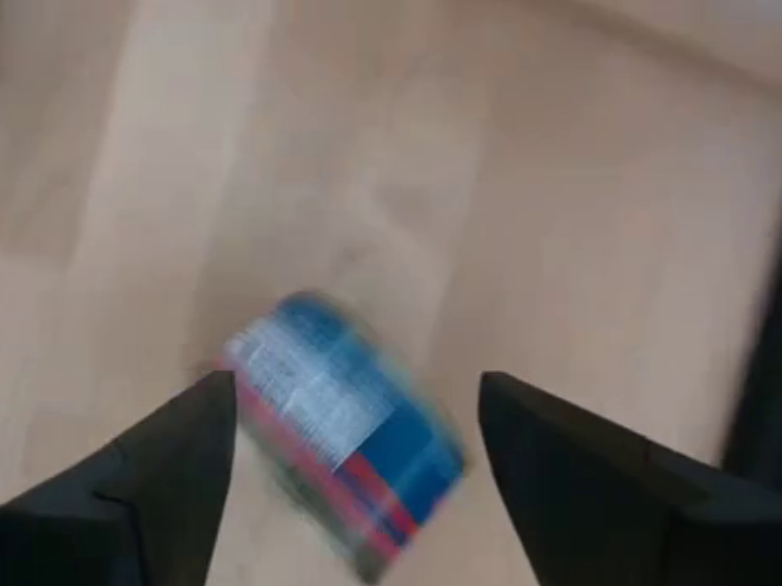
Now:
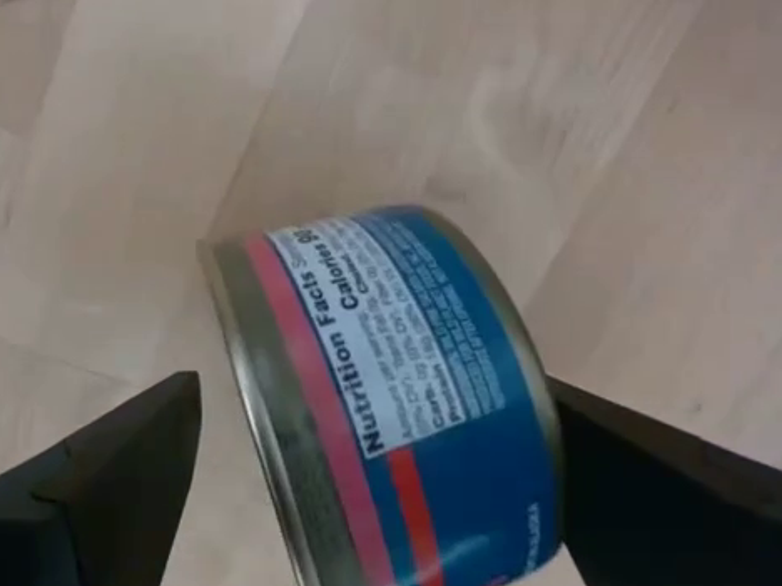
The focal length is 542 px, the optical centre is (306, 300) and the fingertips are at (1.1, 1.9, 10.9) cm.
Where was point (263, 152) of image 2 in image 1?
[219, 256]
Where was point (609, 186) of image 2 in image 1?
[472, 231]
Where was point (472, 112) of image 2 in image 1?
[359, 203]
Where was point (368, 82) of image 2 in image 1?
[283, 199]
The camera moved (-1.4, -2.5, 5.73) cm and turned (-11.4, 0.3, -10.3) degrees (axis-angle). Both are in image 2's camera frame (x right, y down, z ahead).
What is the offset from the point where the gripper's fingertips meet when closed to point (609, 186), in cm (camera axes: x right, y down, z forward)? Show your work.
Same point in image 1: (472, 231)
Lens distortion: small
Corrected for the turn = (472, 231) rotated by (11.4, -0.3, 10.3) degrees = (496, 150)
Parallax in x = 496 − 609 = -113 px
Pixels from centre = 496 − 306 = 190 px
Depth = (focal length × move right − pixels from centre × move ahead) ÷ parallax = (542 × (-1.4) − 190 × 5.73) ÷ (-113) = (-758.8 − 1088.7) ÷ (-113) = -1847.5 ÷ (-113) = 16.3 cm
Right of the camera = (x − centre x) × depth ÷ focal length = (609 − 306) × 16.3 ÷ 542 = 9.1 cm
Down from the camera = (y − centre y) × depth ÷ focal length = (186 − 300) × 16.3 ÷ 542 = -3.4 cm
From the fingertips = (right, down, depth) − fingertips = (9.1, -3.4, 16.3) − (1.1, 1.9, 10.9) = (8.0, -5.3, 5.4) cm
Would closing now pinch that exact spot? no
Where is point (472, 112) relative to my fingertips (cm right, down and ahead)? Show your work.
Same point in image 1: (359, 203)
Lens distortion: small
Corrected for the turn = (359, 203) rotated by (11.4, -0.3, 10.3) degrees = (386, 98)
Parallax in x = 386 − 472 = -86 px
Pixels from centre = 386 − 306 = 80 px
Depth = (focal length × move right − pixels from centre × move ahead) ÷ parallax = (542 × (-1.4) − 80 × 5.73) ÷ (-86) = (-758.8 − 458.4) ÷ (-86) = -1217.2 ÷ (-86) = 14.2 cm
Right of the camera = (x − centre x) × depth ÷ focal length = (472 − 306) × 14.2 ÷ 542 = 4.3 cm
Down from the camera = (y − centre y) × depth ÷ focal length = (112 − 300) × 14.2 ÷ 542 = -4.9 cm
From the fingertips = (right, down, depth) − fingertips = (4.3, -4.9, 14.2) − (1.1, 1.9, 10.9) = (3.2, -6.8, 3.3) cm
Would closing now pinch that exact spot? no
